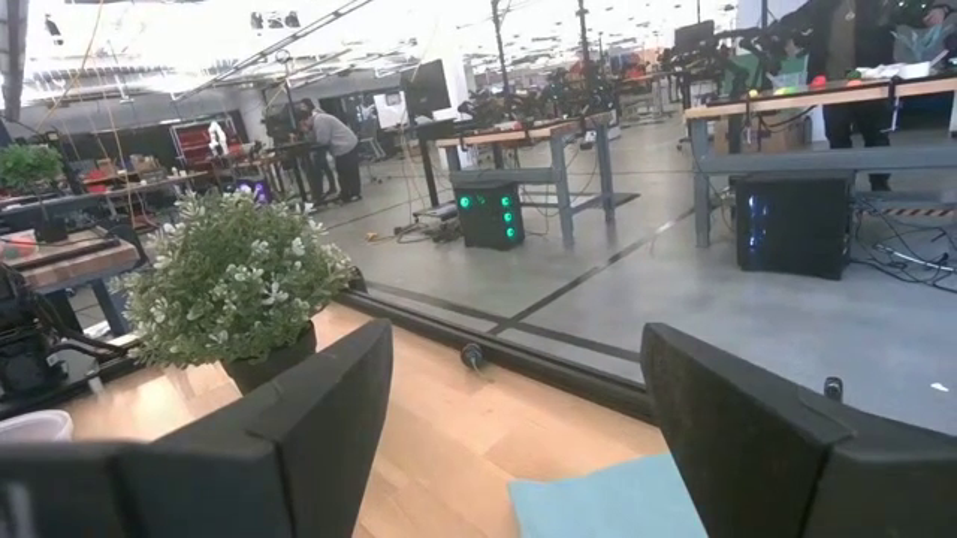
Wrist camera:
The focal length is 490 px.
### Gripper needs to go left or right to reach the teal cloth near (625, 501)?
Right.

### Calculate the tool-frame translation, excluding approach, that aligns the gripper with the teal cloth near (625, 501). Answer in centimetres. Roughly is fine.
8 cm to the right, then 18 cm down.

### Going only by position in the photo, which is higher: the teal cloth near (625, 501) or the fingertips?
The fingertips.

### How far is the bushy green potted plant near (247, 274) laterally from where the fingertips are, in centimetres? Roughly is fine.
19 cm to the left.

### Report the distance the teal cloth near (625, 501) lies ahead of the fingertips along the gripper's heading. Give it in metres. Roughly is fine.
~0.13 m.

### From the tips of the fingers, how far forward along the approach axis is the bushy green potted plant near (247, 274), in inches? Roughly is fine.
~10 in.

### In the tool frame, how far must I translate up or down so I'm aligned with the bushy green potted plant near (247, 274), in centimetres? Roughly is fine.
8 cm down.

